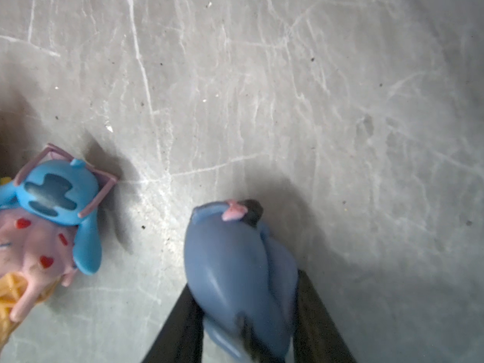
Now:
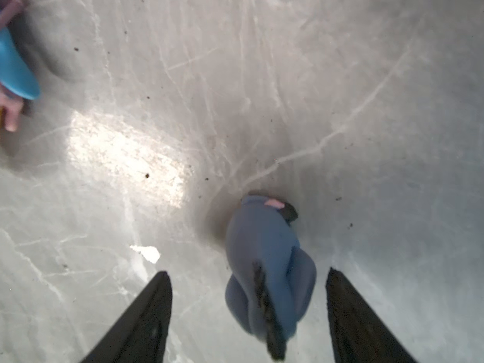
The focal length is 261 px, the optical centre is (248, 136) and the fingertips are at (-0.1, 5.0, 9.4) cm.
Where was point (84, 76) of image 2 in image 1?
[141, 252]
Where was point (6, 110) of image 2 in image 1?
[66, 274]
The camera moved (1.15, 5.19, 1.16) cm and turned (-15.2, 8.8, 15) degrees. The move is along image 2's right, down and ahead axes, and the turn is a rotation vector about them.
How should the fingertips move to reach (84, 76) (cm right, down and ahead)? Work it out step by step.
In image 1: (141, 252)
Lens distortion: small, but non-square pixels can throw off triangulation
Depth by eye: about 10.4 cm
Right of the camera: about -6.5 cm
Down from the camera: about -2.2 cm
From the fingertips = (right, down, depth) - fingertips = (-6.5, -2.2, 10.4) - (-0.1, 5.0, 9.4) = (-6.4, -7.2, 1.0) cm
Between the fingers? no
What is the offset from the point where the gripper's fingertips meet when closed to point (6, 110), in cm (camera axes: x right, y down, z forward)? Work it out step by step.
In image 1: (66, 274)
Lens distortion: small
Without the rotation = (66, 274) rotated by (15.2, -8.8, -15) degrees = (62, 250)
Disparity in y = 250 - 110 = 140 px
Pixels from centre = 250 - 136 = 114 px
Depth = (focal length * move down - pixels from centre * move ahead) / disparity = (261 * 5.19 - 114 * 1.16) / 140 = (1354.59 - 132.24) / 140 = 1222.35 / 140 = 8.7 cm
Right of the camera = (x - centre x) * depth / focal length = (6 - 248) * 8.7 / 261 = -8.1 cm
Down from the camera = (y - centre y) * depth / focal length = (110 - 136) * 8.7 / 261 = -0.9 cm
From the fingertips = (right, down, depth) - fingertips = (-8.1, -0.9, 8.7) - (-0.1, 5.0, 9.4) = (-8.0, -5.9, -0.7) cm
Between the fingers? no
